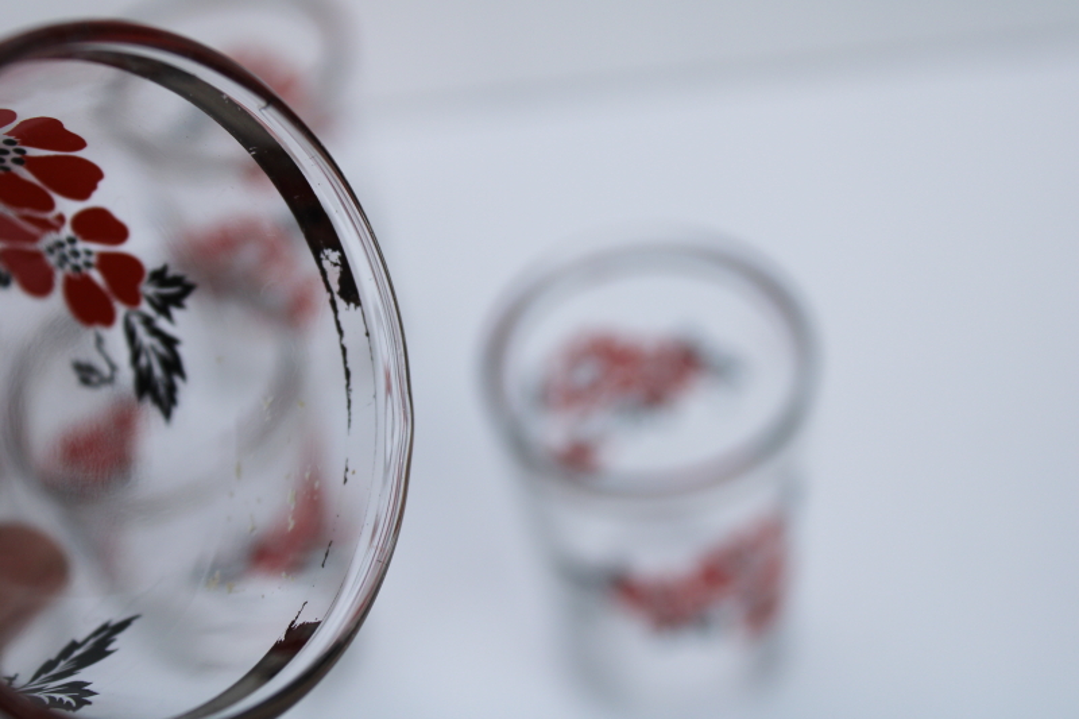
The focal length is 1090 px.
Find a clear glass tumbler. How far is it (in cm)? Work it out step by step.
Location: (657, 459)
Endpoints: (637, 244), (685, 706)
Size in pixels = sqrt((685 - 637)**2 + (706 - 244)**2) = 464 px
Real size ~ 8.3 cm
Depth = focal length * real size / size in pixels = 1090 * 8.3 / 464 = 19.5 cm
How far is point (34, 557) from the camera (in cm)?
13.8
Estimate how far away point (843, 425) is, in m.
0.234
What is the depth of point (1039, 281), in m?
0.248
